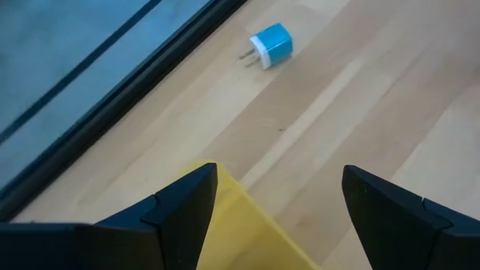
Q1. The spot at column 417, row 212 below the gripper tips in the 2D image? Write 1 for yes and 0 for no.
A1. 1

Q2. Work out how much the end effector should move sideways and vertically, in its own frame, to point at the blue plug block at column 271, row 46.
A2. right 0.5 centimeters, up 4.7 centimeters

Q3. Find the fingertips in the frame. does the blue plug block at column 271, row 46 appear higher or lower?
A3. higher

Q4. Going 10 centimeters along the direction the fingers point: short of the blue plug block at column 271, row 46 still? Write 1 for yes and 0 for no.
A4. 1

